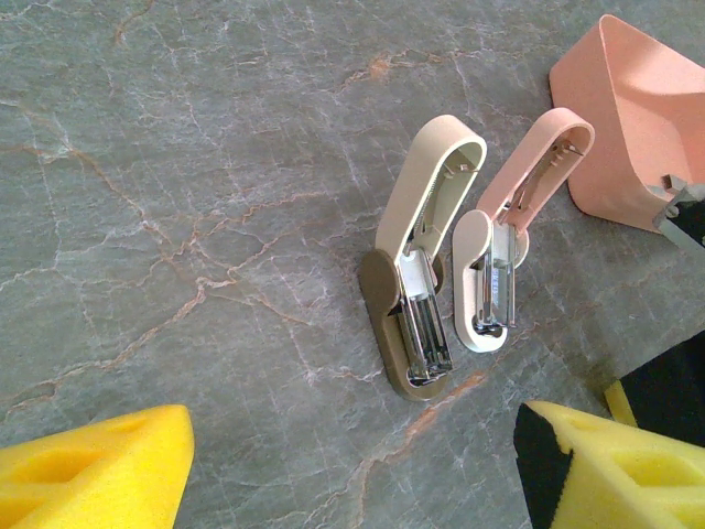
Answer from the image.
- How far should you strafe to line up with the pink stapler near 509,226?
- Close to 77 mm right.
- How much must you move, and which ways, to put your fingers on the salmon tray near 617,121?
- Move the gripper 152 mm right, 39 mm up and 193 mm forward.
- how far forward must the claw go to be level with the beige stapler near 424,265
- About 92 mm.
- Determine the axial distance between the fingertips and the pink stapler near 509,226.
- About 132 mm, forward only.
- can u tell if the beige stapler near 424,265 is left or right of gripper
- Right, I think.
